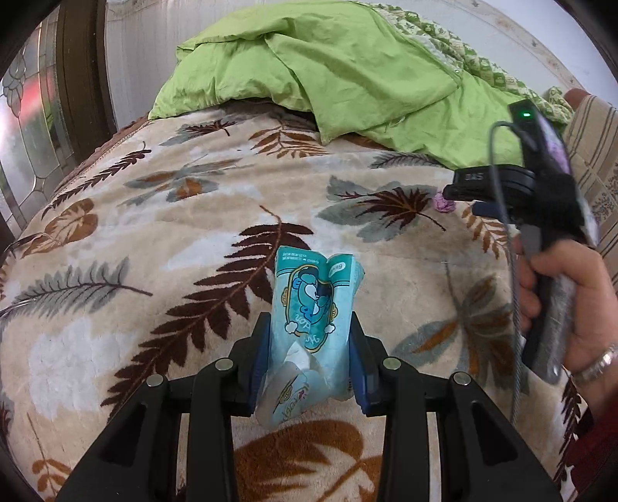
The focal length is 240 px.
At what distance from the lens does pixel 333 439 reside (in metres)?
0.107

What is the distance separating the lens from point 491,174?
0.135 meters

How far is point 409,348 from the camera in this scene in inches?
6.00

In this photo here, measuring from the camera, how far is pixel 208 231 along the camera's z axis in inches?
7.92

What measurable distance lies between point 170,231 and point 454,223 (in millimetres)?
324

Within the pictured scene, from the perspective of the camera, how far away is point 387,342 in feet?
0.508

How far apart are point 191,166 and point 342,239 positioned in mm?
230

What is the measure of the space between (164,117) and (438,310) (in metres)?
0.629

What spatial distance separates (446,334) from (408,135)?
37.9cm

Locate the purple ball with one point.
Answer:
(444,203)

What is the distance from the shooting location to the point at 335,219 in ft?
0.751

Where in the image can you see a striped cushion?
[595, 155]

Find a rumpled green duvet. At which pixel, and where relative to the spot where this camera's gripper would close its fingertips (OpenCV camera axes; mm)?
(328,70), offset (34, -342, 169)

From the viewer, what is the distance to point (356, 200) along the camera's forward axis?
0.255 m

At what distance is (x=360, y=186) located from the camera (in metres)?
0.277

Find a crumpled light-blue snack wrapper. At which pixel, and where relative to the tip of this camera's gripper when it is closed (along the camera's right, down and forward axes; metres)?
(313, 309), offset (0.002, -0.012, -0.027)

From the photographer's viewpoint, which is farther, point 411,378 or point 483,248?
point 483,248

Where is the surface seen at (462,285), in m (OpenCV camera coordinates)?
(0.148, 0.027, 0.194)

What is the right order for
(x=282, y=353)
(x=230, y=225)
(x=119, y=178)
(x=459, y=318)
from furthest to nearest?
(x=119, y=178) → (x=230, y=225) → (x=459, y=318) → (x=282, y=353)

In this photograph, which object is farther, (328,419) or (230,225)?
(230,225)

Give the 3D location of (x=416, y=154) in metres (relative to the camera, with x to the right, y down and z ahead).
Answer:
(0.208, -0.198, 0.391)

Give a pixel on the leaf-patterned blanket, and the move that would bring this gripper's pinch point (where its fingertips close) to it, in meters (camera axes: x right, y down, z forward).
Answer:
(155, 232), offset (-0.148, -0.059, 0.064)
